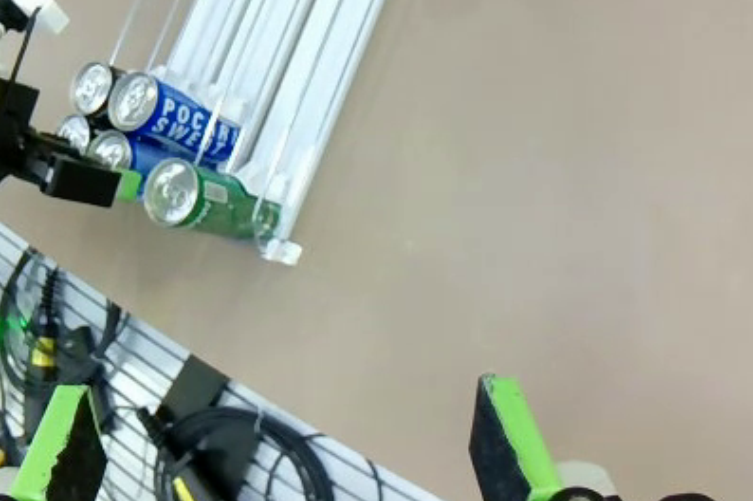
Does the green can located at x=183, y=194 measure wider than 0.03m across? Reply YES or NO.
YES
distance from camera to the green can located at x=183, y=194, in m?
0.513
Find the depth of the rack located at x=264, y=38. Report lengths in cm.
67.3
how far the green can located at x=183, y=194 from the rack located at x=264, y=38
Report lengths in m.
0.225
